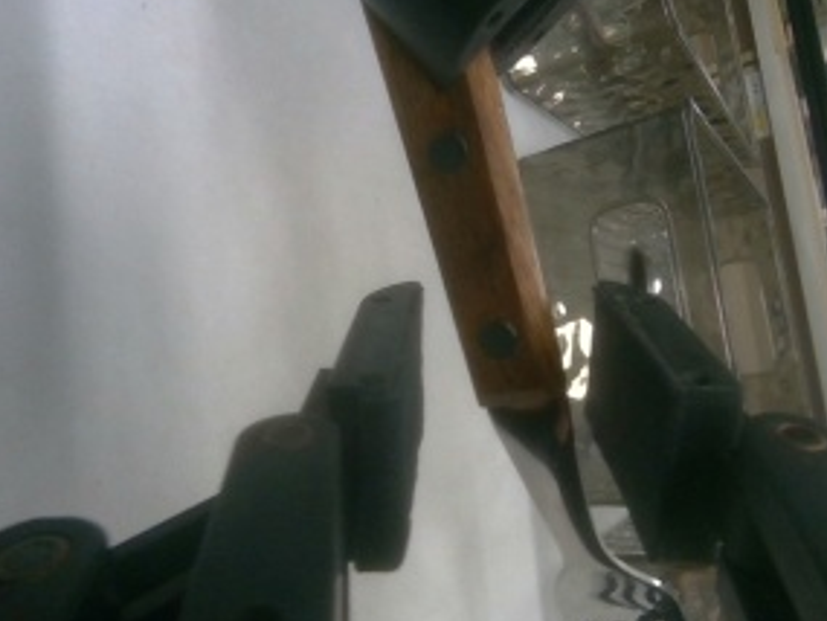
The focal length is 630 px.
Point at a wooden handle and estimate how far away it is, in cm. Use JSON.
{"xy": [451, 117], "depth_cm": 8.1}
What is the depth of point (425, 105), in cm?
8.1
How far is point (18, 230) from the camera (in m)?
0.106
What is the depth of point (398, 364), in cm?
7.5
